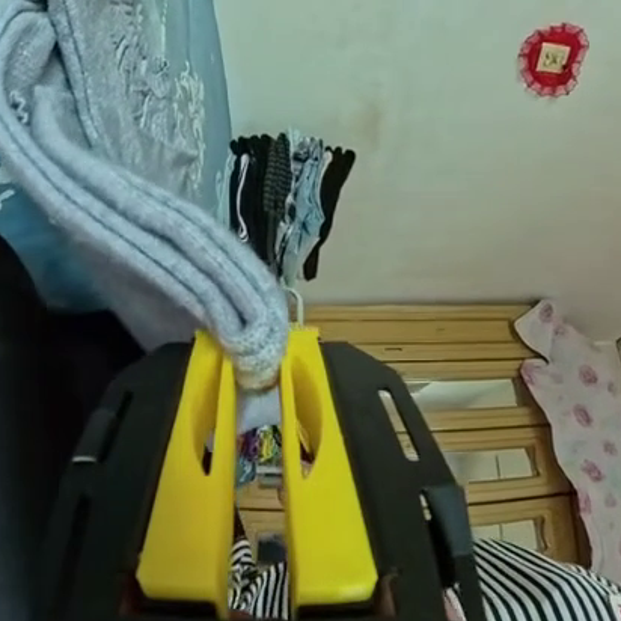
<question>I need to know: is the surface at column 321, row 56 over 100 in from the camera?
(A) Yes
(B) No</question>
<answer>(B) No</answer>
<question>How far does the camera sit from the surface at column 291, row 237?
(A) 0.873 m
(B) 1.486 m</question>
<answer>(B) 1.486 m</answer>
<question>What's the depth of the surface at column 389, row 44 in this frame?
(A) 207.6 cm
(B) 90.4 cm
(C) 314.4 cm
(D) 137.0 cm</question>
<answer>(D) 137.0 cm</answer>
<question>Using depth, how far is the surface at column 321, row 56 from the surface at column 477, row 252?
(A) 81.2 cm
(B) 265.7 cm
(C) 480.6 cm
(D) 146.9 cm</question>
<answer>(D) 146.9 cm</answer>
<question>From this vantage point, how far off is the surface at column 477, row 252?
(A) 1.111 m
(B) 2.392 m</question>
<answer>(B) 2.392 m</answer>
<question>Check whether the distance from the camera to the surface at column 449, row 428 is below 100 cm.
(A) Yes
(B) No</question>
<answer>(B) No</answer>
